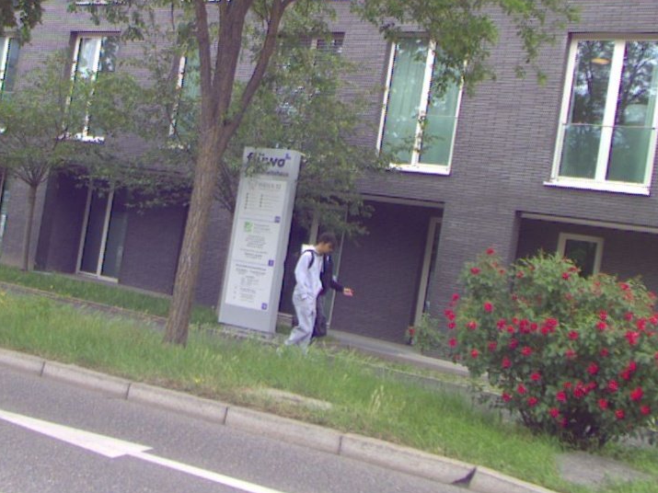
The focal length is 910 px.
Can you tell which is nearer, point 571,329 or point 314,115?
point 571,329

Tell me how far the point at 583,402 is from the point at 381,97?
11.8 m

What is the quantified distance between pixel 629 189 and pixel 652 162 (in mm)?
585

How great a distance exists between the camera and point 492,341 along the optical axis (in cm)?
842

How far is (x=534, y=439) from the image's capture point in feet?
28.5

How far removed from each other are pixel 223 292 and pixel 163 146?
3129mm

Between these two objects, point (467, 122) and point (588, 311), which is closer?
point (588, 311)

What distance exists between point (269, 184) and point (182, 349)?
19.9ft

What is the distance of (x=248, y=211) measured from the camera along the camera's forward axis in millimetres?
15349

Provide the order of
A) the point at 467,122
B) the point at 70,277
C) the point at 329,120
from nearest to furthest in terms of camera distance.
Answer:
the point at 329,120 < the point at 467,122 < the point at 70,277

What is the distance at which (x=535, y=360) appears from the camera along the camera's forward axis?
26.5 feet

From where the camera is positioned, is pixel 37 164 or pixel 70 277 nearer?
pixel 37 164

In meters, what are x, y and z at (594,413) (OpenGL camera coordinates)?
(2.12, -1.31, -7.94)

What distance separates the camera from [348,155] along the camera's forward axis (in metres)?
16.0

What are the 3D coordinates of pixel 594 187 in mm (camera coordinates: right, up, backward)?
(4658, 1042, -17324)

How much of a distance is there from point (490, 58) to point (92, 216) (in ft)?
52.4

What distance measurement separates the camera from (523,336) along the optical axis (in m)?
8.01

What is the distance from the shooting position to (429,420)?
784 cm

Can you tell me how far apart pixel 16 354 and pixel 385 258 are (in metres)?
12.5

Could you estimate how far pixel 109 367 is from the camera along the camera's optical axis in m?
8.33

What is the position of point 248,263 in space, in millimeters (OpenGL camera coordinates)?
(-1395, -273, -15293)

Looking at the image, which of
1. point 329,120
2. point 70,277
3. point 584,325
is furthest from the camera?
point 70,277

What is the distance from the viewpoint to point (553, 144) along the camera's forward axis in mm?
17491
